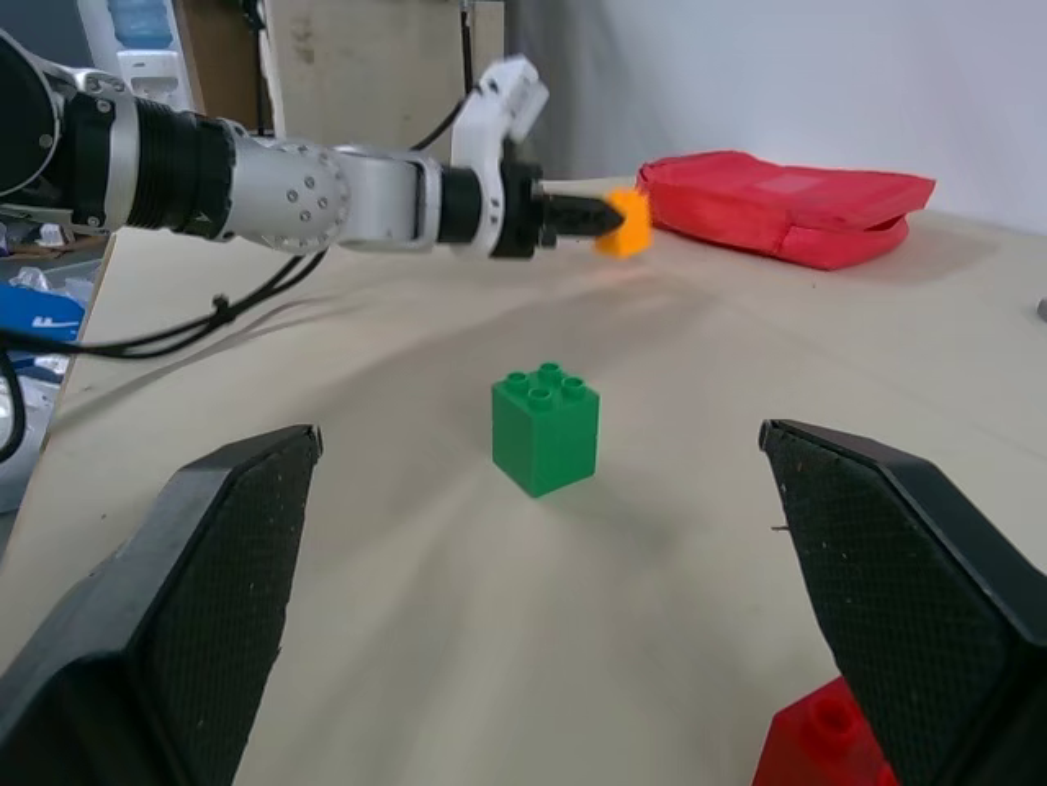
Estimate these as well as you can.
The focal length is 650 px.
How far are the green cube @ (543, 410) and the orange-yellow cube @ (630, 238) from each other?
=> 0.284 m
